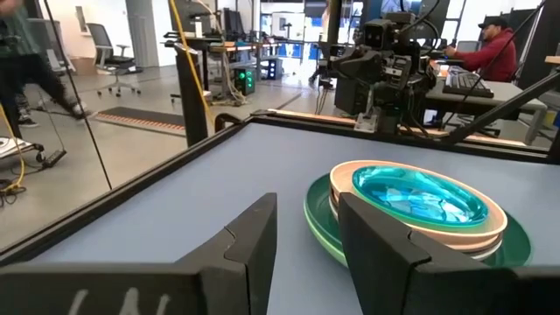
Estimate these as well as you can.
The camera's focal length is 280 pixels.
Q: distance left right from fingers to the dark green plate located at (514, 254)?
1. left: 228 mm
2. right: 228 mm
A: 2
Q: Estimate depth: the dark green plate located at (514, 254).
1. 551 mm
2. 289 mm
A: 2
